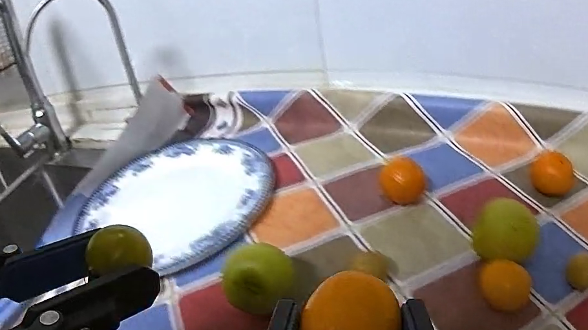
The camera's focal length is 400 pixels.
> If someone looks at a mirrored copy of this photo, which side, right or left, should they search for the tap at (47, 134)?
right
> After turning this image a quarter turn clockwise, is the tap below or above the orange at (352, 317)?
above
